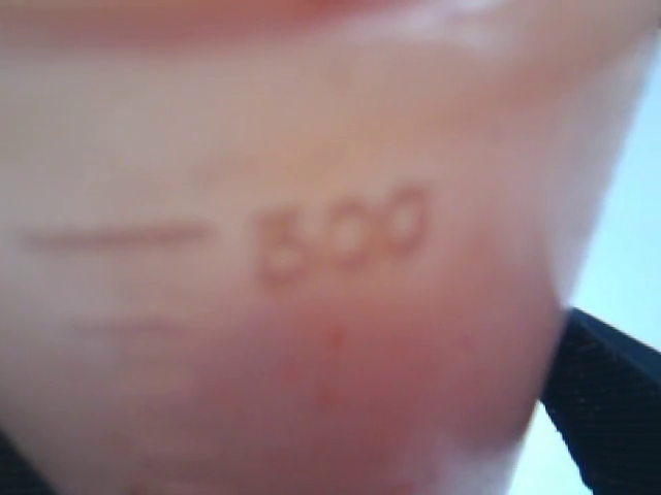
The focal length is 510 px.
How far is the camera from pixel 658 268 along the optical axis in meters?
0.195
